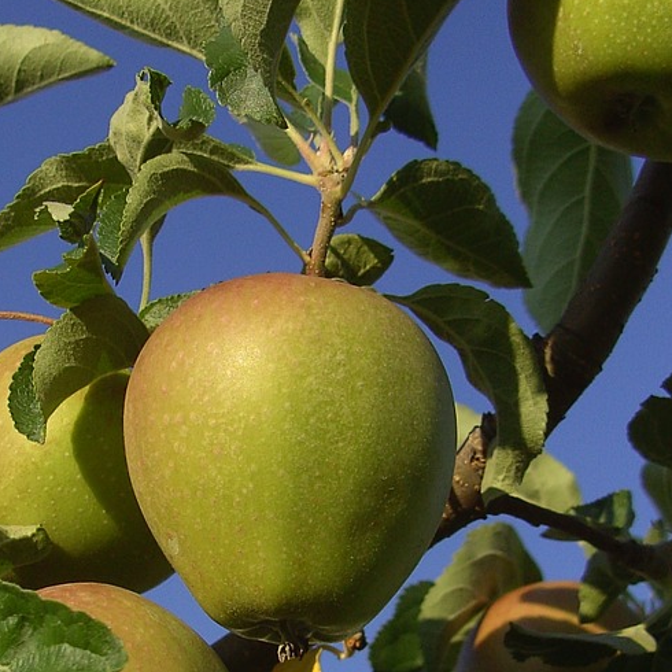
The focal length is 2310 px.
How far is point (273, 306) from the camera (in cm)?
43.7
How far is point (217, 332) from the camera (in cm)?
43.4
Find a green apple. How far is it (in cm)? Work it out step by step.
Location: (290, 453)
Opposite edges: (269, 273), (310, 639)
Size in pixels = sqrt((310 - 269)**2 + (639 - 273)**2) = 368 px
Actual size ~ 6.8 cm
Depth = focal length * actual size / size in pixels = 2310 * 6.8 / 368 = 42.7 cm
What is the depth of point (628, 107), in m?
0.478
